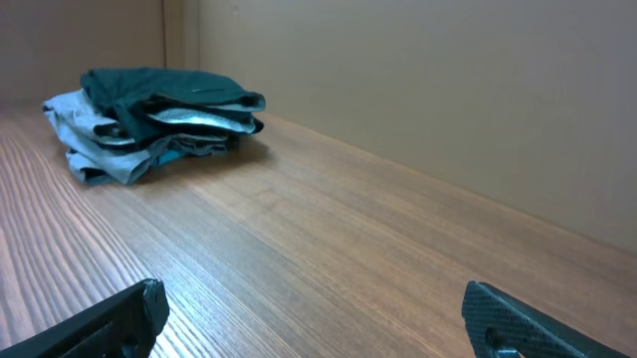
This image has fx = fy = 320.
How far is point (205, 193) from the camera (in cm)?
47.5
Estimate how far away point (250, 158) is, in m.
0.60
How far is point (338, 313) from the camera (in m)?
0.31
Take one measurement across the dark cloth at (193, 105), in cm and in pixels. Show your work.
Physical size ≈ 26.4 cm
Endpoints: (96, 108), (263, 104)
Size in the image = √((263 - 96)² + (108 - 104)²) = 167 px
